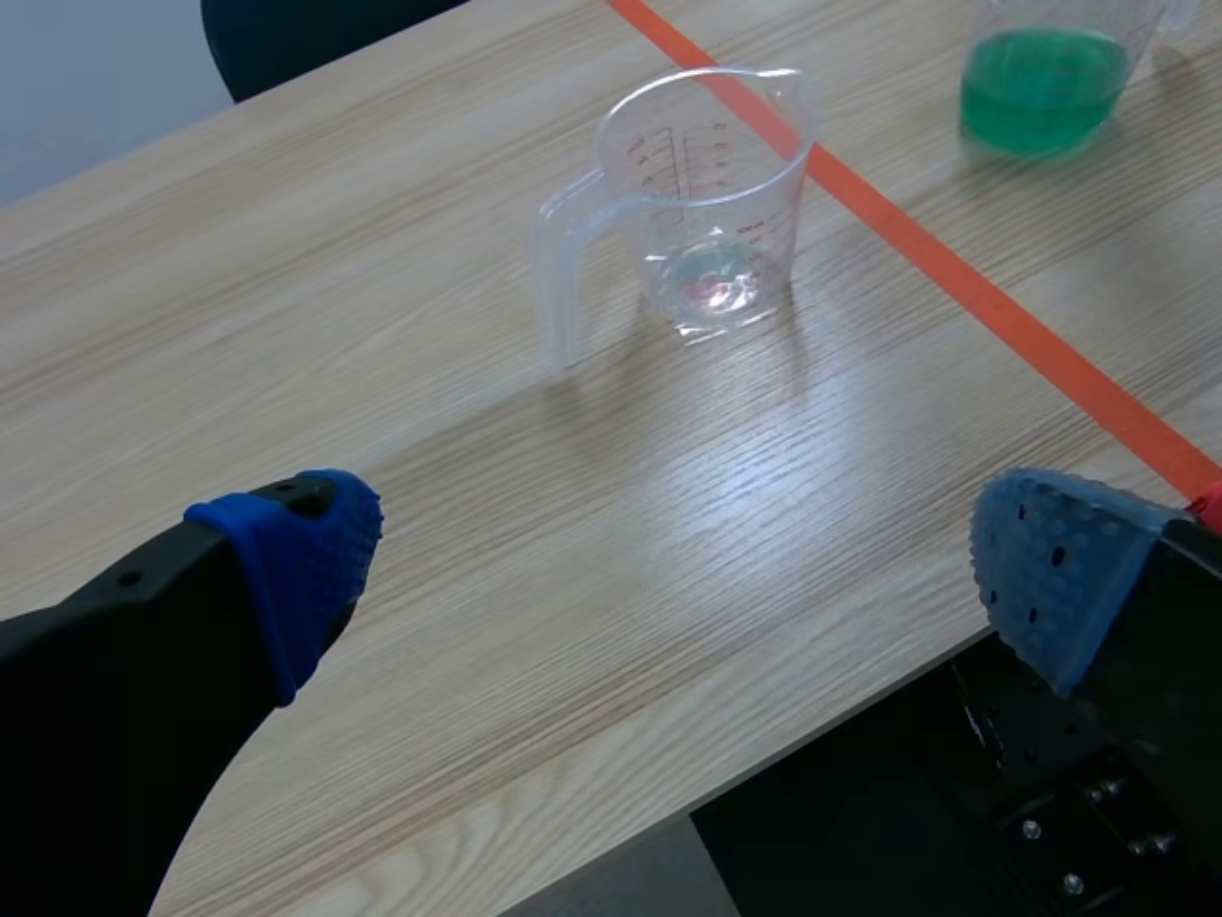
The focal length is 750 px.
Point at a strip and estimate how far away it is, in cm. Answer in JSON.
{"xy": [1083, 383], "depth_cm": 31.3}
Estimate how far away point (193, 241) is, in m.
0.479
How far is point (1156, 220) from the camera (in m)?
0.351
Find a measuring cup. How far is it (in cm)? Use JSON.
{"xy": [669, 157], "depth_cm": 35.6}
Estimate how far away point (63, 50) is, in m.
0.714
